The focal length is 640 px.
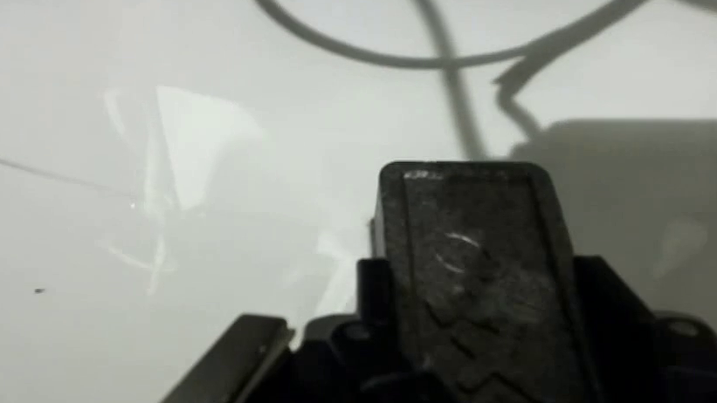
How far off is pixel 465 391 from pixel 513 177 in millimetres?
68

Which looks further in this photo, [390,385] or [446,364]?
[446,364]

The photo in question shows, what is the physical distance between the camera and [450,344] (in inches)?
5.62

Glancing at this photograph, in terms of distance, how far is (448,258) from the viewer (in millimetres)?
158

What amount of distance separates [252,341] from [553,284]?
77 mm

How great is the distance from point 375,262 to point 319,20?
257 millimetres

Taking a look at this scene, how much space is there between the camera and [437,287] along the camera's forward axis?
15.2 centimetres

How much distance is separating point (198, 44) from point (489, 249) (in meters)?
0.255

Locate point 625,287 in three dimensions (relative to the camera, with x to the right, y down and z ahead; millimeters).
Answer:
(61, 20, 143)

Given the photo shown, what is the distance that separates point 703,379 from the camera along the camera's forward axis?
10.0cm

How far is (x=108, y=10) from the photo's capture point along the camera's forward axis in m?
0.375

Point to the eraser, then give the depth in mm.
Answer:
(473, 268), 156 mm

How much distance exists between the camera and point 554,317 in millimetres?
146

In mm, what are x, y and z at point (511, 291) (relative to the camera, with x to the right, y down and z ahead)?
(37, 22, 152)

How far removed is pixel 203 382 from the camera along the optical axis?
10.5 cm

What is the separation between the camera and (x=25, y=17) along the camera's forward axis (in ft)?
1.210
